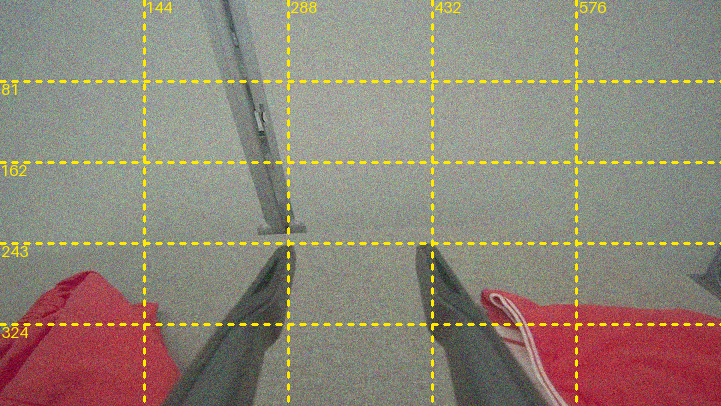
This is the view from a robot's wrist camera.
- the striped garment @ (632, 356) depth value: 0.187 meters
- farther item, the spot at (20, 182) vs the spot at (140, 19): the spot at (20, 182)
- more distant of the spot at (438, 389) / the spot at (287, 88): the spot at (287, 88)
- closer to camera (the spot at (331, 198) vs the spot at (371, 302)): the spot at (371, 302)
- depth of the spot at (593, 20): 0.492 meters
